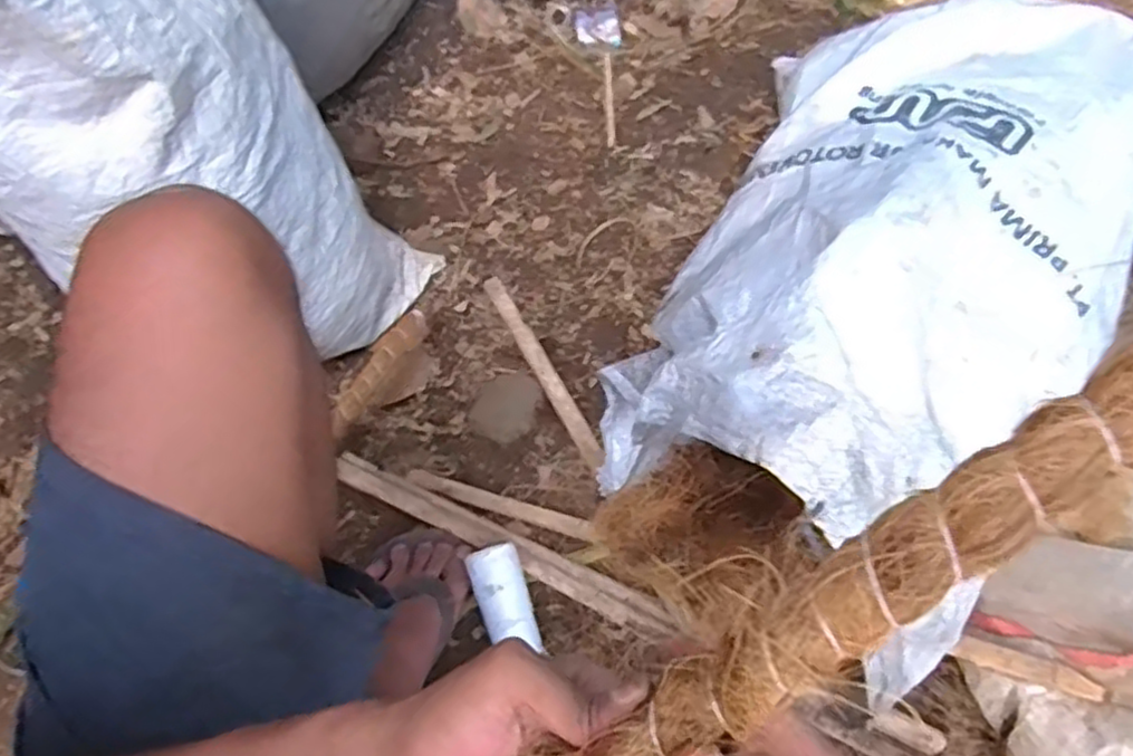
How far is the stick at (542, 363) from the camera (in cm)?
90.9
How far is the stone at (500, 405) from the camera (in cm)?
89.1
